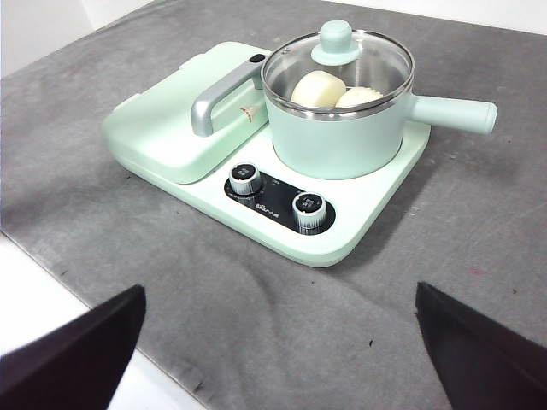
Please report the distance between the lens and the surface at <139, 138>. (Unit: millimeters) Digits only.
453
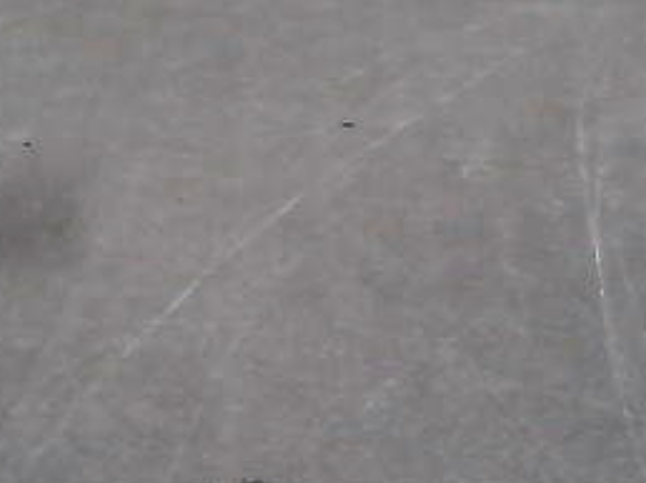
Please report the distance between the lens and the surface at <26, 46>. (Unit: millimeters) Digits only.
488
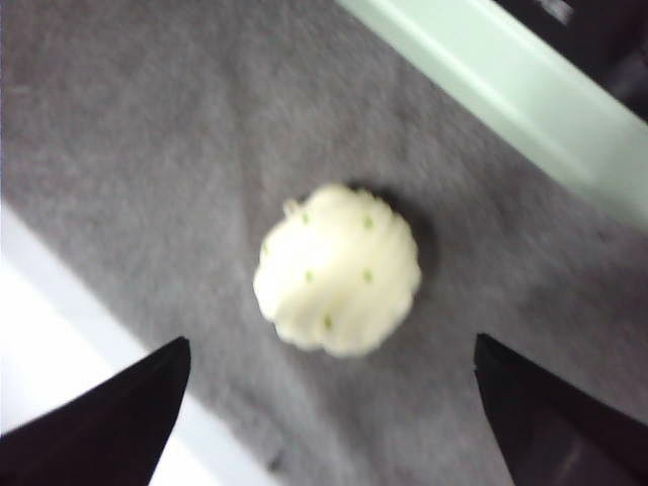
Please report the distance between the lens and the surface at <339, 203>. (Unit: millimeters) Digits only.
150
